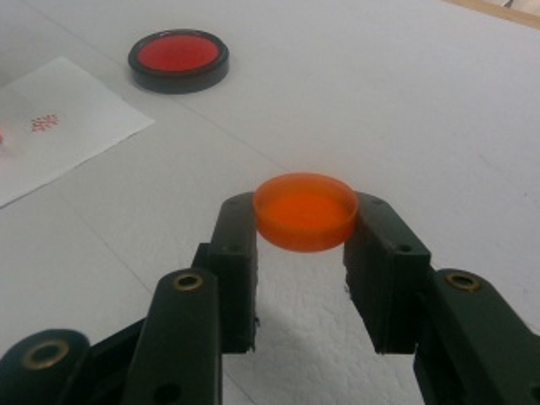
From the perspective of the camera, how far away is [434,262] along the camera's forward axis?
0.159m

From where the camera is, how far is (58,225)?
167 millimetres

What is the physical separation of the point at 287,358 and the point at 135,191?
0.109 meters

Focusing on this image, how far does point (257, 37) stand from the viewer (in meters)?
0.300

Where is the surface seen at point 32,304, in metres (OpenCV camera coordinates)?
(-0.092, 0.040, 0.141)

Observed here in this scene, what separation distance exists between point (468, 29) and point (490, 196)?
0.210 meters

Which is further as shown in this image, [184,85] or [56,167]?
[184,85]

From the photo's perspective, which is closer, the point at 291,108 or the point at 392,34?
the point at 291,108

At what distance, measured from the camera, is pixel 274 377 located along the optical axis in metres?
0.127

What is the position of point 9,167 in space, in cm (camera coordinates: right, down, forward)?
(-13.7, -1.8, 19.1)

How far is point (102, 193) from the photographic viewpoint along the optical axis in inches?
7.13

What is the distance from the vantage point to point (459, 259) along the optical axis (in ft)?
0.527

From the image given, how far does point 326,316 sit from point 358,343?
0.015m

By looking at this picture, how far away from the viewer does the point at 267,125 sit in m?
0.221

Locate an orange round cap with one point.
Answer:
(304, 210)

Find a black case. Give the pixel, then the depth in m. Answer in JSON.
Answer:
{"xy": [176, 56], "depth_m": 0.251}

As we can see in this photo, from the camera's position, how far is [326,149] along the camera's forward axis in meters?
0.207

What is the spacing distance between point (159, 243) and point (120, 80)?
14.6 centimetres

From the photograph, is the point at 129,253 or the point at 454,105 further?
the point at 454,105
